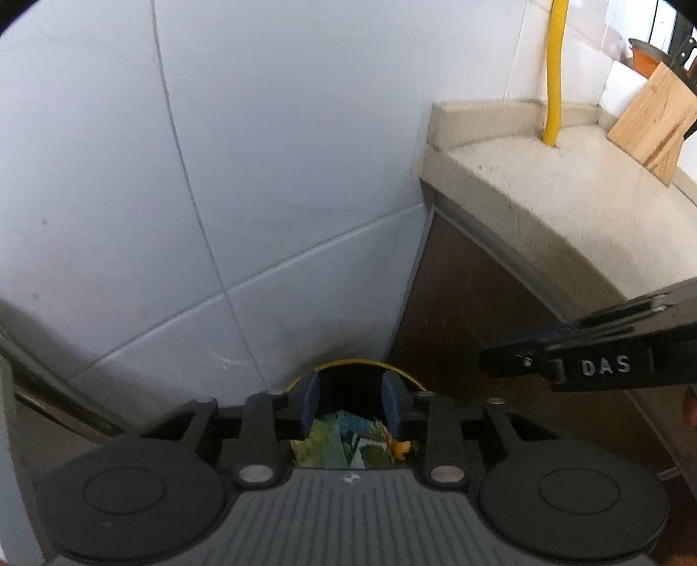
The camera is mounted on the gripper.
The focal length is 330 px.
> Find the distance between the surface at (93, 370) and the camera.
About 19.5 centimetres.
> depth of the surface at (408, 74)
Roughly 19.3 centimetres.
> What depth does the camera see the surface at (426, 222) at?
Approximately 34.7 centimetres.
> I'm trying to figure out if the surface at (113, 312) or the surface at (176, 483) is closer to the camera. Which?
The surface at (176, 483) is nearer.
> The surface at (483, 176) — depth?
I'd say 23.3 centimetres.
